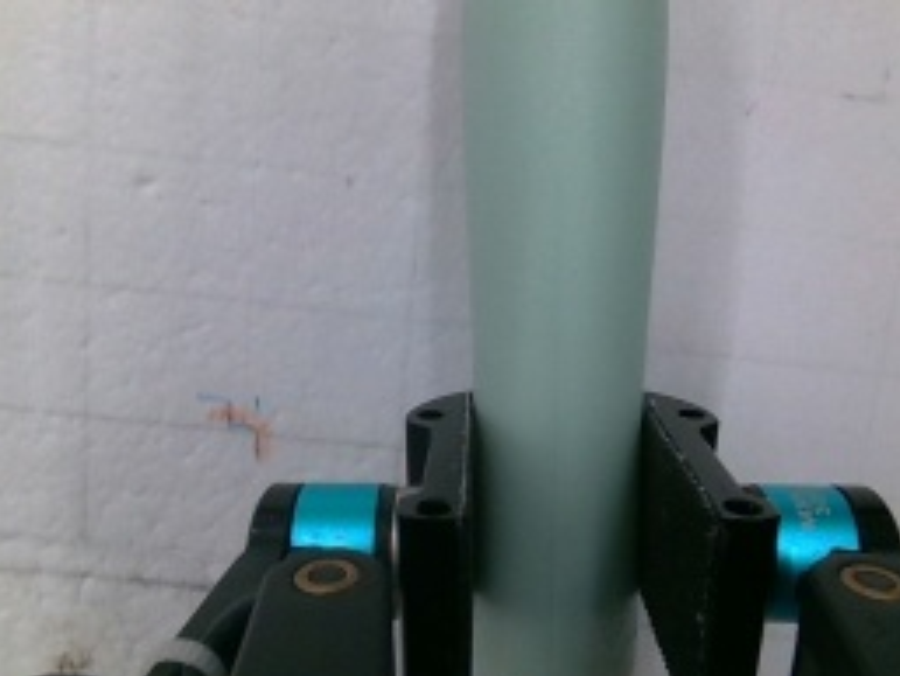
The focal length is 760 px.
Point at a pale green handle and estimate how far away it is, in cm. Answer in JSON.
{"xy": [565, 57], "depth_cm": 7.5}
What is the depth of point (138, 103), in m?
0.10
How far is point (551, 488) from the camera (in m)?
0.09
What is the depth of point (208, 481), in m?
0.12
